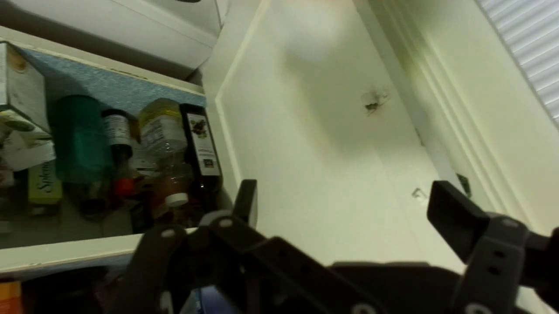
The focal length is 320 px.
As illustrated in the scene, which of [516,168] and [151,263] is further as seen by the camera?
[516,168]

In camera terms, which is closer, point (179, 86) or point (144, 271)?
point (144, 271)

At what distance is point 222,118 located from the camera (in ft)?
2.069

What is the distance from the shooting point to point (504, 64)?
454 mm

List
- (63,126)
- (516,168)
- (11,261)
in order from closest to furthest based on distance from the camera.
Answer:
(11,261) → (516,168) → (63,126)

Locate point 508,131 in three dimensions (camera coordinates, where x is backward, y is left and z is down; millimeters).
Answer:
(-445, -314, -37)

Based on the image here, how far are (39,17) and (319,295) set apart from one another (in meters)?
0.657

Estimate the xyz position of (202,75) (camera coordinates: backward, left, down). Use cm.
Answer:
(-69.5, 17.3, -17.9)

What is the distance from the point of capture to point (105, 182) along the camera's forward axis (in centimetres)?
62.3

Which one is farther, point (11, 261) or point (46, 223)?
point (46, 223)

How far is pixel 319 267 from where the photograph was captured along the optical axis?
0.086 m

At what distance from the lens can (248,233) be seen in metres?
0.108

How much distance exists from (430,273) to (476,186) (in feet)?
1.379

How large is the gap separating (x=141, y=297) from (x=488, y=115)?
0.514 m

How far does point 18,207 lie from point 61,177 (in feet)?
0.337

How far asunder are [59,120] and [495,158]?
2.352 feet

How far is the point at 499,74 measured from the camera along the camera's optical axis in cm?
45.7

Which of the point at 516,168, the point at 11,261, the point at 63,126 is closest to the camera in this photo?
the point at 11,261

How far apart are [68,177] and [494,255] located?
67.0 cm

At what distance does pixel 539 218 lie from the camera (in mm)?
419

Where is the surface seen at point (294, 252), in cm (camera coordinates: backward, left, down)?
(-9.2, -0.3, 2.7)

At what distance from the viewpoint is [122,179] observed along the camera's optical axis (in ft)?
2.051

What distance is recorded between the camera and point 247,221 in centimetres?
12.7
